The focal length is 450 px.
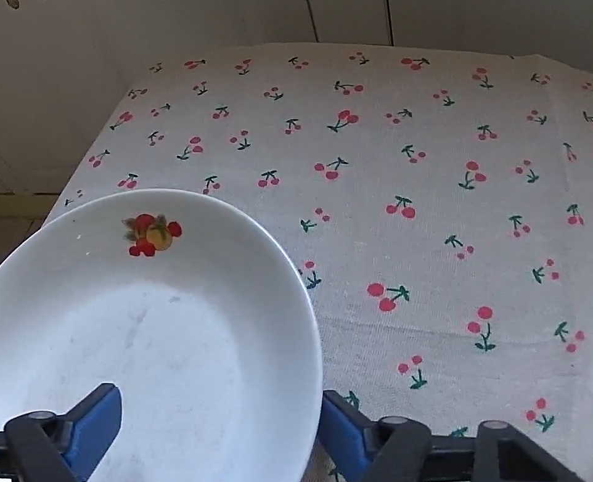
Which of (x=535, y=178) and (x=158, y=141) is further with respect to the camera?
(x=158, y=141)

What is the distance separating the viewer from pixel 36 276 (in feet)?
0.664

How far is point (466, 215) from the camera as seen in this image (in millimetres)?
199

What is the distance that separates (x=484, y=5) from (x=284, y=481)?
474 mm

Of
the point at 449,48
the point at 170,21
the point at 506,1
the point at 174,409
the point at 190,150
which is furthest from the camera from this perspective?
the point at 170,21

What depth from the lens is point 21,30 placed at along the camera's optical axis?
54.7 cm

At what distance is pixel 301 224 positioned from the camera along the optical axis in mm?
213

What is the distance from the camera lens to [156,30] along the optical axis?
533 millimetres

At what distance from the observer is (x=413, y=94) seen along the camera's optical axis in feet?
0.813

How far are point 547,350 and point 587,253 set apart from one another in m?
0.051

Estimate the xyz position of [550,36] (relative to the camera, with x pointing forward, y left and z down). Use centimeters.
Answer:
(40.7, -28.2, -22.4)

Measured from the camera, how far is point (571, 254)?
0.177 metres

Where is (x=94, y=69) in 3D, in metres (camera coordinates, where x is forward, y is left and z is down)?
(0.608, 0.290, -0.265)

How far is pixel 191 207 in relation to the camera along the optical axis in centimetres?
19.4

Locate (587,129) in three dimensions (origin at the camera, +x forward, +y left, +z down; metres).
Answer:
(0.213, -0.163, -0.065)

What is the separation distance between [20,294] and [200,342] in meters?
0.099

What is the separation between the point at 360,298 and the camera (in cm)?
18.7

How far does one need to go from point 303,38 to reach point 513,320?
1.435 feet

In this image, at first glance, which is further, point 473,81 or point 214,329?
point 473,81

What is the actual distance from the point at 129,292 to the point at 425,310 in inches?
5.29

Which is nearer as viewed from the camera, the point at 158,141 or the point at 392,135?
the point at 392,135

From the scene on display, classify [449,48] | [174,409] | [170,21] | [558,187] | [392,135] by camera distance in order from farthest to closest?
[170,21] → [449,48] → [392,135] → [558,187] → [174,409]

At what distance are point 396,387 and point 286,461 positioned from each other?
0.194 ft
